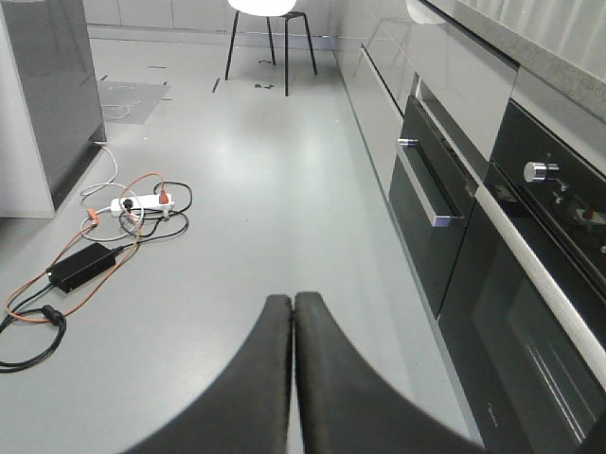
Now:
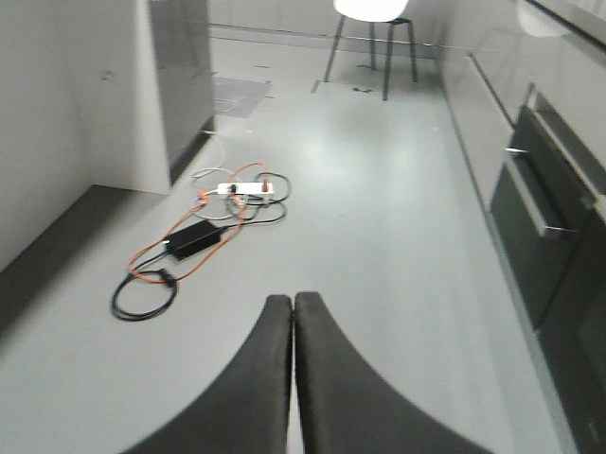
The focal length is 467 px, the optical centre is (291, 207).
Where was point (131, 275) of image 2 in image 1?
[9, 318]
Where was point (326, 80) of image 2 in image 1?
[226, 78]
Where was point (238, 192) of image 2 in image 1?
[133, 207]
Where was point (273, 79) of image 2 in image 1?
[169, 80]
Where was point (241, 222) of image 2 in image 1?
[139, 240]
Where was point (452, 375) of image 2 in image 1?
hidden
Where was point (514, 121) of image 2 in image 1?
[404, 111]
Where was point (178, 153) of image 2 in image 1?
[62, 170]
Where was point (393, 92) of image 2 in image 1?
[295, 86]
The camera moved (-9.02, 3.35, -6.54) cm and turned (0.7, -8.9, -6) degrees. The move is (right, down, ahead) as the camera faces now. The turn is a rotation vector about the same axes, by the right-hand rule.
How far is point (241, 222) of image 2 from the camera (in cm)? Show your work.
Same point in image 1: (139, 240)
Lens distortion: small
With the camera's turn undone = (139, 240) rotated by (-0.7, 8.9, 6) degrees = (213, 233)
Shift in x = 213 - 241 = -28 px
Pixels from centre = 213 - 291 = -78 px
Depth = (focal length × move right - pixels from centre × move ahead) / shift = (467 × (-9.02) - (-78) × (-6.54)) / (-28) = (-4212.34 - 510.12) / (-28) = -4722.46 / (-28) = 168.7 cm
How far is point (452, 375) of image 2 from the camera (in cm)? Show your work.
Same point in image 1: hidden, so can't triangulate
Estimated depth ≈ 121.4 cm
